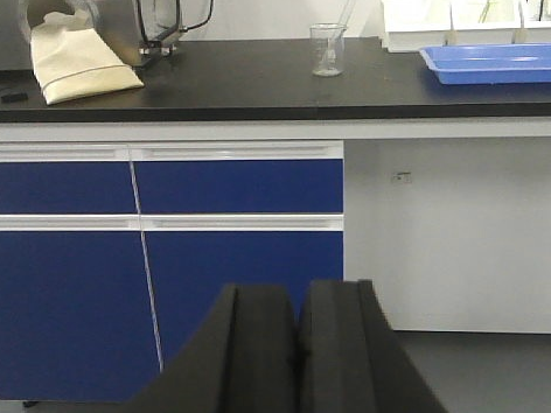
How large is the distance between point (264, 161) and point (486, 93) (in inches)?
15.97

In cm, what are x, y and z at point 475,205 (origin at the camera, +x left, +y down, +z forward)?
(-49.0, -0.1, 140.7)

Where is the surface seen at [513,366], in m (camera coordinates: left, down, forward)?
(-0.592, 0.400, 1.455)

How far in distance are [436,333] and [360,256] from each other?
1.044 ft

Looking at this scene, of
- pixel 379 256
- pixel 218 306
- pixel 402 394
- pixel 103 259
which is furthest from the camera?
pixel 379 256

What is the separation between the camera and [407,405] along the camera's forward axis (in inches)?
3.00

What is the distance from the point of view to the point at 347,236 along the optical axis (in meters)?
1.48

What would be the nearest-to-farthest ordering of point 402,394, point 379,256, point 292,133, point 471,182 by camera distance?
point 402,394
point 292,133
point 471,182
point 379,256

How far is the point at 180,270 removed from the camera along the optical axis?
1146mm

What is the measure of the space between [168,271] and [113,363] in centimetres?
26.0

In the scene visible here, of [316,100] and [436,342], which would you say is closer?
[316,100]

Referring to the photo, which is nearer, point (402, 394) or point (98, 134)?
point (402, 394)

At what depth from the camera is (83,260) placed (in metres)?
1.16

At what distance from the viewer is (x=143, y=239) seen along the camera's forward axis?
1127mm

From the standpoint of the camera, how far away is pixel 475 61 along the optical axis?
122.3 centimetres

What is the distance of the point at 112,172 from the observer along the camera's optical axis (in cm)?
107.5

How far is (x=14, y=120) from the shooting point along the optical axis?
1.03 m

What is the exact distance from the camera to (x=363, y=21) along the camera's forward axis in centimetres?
160.3

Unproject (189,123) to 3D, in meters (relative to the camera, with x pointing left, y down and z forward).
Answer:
(0.150, -0.145, 1.010)

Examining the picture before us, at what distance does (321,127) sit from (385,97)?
0.425 ft

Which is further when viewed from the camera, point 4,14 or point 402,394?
point 4,14

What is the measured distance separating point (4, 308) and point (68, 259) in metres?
0.19

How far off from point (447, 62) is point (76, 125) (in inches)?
30.21
